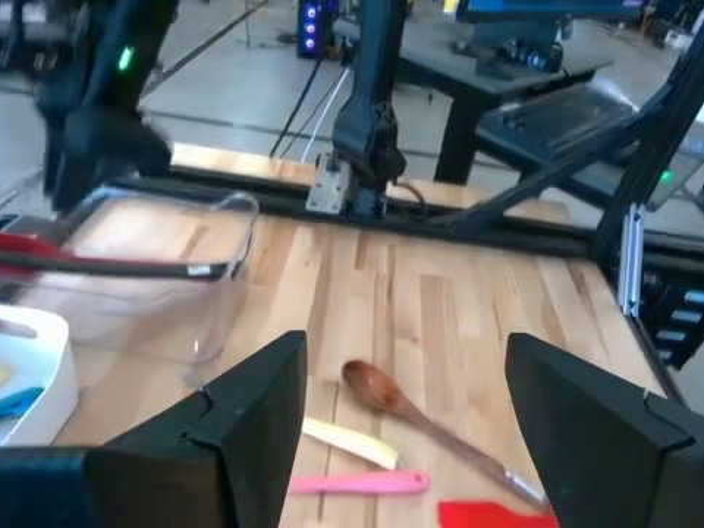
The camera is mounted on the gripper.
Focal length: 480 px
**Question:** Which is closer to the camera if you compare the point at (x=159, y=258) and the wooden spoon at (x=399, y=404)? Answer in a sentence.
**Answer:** Pretty sure it's the wooden spoon at (x=399, y=404).

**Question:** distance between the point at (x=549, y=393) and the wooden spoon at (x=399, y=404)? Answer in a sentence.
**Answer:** My estimate is 38.2cm.

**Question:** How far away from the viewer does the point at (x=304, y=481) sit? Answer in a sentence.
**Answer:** I'd say 38.9cm.

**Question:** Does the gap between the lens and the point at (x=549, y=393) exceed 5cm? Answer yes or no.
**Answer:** Yes.

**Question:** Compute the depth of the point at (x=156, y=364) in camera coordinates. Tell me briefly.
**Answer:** Roughly 46.8cm from the viewpoint.

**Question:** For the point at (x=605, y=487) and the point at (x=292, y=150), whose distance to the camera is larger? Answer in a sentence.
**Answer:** That would be the point at (x=292, y=150).

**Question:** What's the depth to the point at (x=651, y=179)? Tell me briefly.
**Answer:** Roughly 61.5cm from the viewpoint.

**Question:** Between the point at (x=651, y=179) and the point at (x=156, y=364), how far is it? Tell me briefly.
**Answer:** Approximately 64.4cm.

